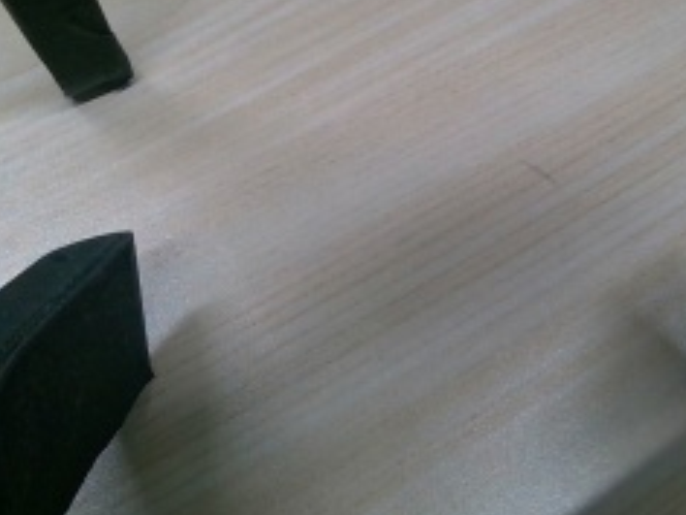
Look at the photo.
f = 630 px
Prompt: What's the camera's distance to the point at x=216, y=24?
Response: approximately 0.166 meters

Prompt: what is distance between the point at x=417, y=219 and the point at x=588, y=292
Response: approximately 0.040 meters

Prompt: Estimate the camera's range to the point at x=292, y=62.
Response: approximately 0.160 meters

Prompt: Does the point at x=231, y=50 lie beyond 0.083 meters of the camera? True or false?
Response: true

Prompt: What is the distance between the point at x=231, y=50 and the point at x=295, y=231, measured point to point?
Response: approximately 0.055 meters

